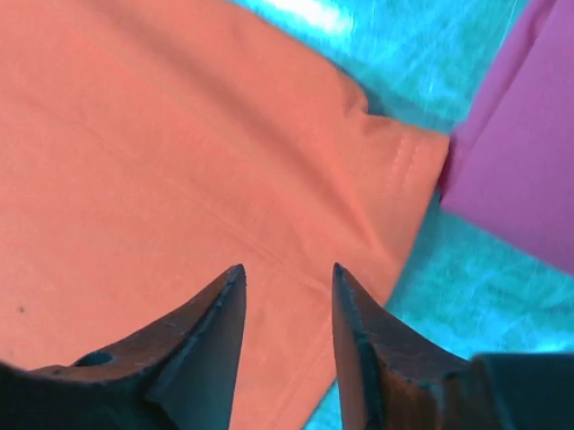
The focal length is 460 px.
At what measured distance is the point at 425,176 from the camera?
186mm

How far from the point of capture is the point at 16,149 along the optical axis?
0.268 m

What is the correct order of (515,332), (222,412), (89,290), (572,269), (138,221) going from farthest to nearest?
(89,290)
(138,221)
(515,332)
(572,269)
(222,412)

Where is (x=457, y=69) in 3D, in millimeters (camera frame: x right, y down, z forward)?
(69, -59, 182)

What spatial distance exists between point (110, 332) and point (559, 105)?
0.858ft

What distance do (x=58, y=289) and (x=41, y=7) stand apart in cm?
16.1

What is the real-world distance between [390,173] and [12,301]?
25.9cm

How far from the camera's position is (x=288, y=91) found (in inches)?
8.13

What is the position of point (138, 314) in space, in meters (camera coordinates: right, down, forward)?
(-0.087, 0.059, 0.269)

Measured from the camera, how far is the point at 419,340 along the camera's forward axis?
8.6 centimetres

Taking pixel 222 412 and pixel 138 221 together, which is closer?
pixel 222 412

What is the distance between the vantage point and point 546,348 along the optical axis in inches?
7.74

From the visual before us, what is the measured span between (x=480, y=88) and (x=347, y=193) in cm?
7.1

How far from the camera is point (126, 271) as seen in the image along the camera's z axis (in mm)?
263

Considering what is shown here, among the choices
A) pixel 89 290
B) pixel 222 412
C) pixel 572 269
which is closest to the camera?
pixel 222 412

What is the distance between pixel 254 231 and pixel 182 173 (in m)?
0.048

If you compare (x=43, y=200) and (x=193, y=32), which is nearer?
(x=193, y=32)

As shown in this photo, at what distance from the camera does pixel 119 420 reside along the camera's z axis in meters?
0.053

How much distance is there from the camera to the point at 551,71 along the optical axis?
0.489 ft

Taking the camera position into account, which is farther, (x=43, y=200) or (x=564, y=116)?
(x=43, y=200)

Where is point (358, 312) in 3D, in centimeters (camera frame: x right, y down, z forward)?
(1.6, 2.2, 10.1)

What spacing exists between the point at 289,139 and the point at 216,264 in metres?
0.078

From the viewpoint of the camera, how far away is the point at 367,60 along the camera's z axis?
193 mm
